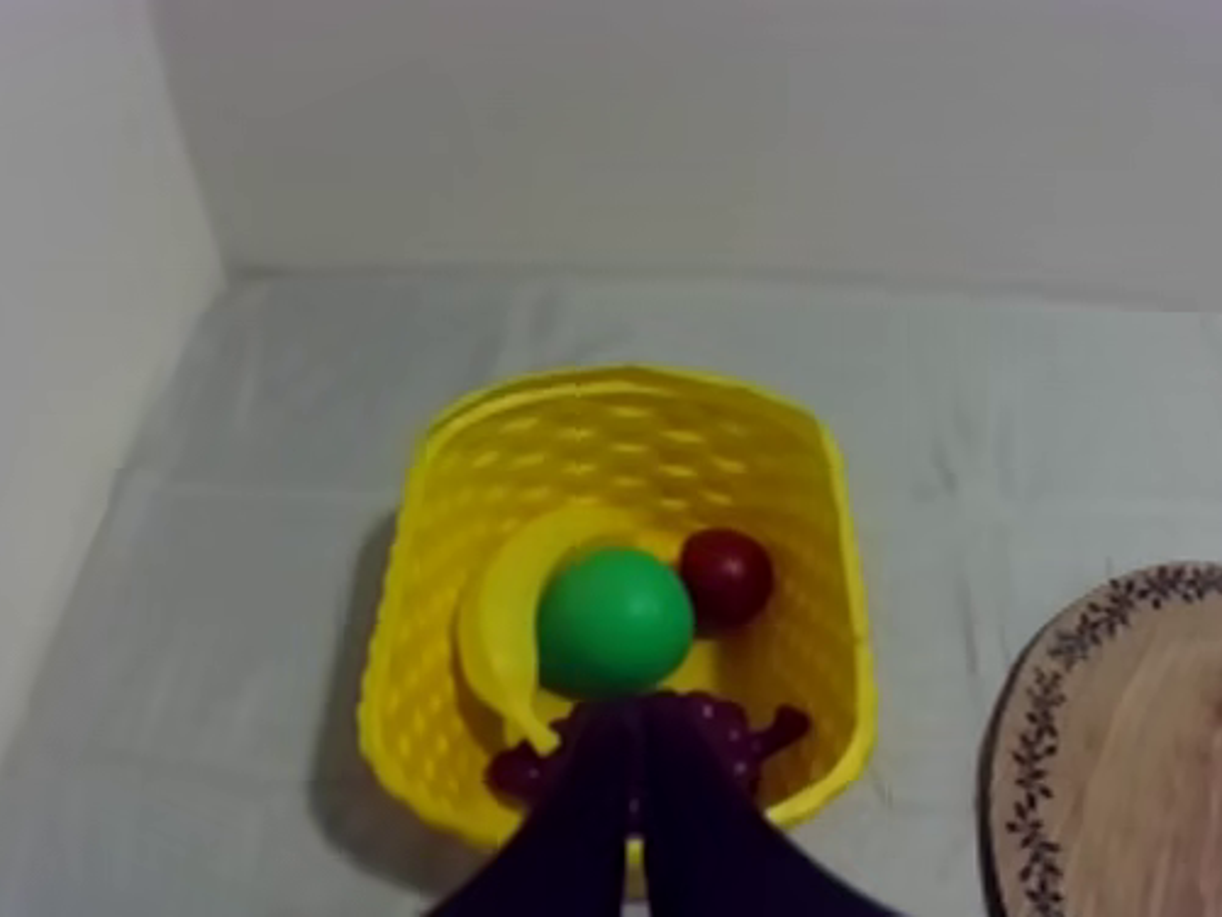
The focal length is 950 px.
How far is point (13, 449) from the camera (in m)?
0.423
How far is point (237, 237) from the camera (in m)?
0.665
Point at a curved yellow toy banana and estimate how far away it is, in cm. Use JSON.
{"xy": [567, 530], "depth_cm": 46.3}
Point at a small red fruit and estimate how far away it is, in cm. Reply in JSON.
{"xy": [725, 569], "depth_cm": 43.7}
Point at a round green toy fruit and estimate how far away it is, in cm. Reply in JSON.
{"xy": [618, 615], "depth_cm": 40.2}
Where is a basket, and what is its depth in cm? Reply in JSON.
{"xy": [669, 445], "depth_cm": 46.2}
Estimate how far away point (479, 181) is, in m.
0.629
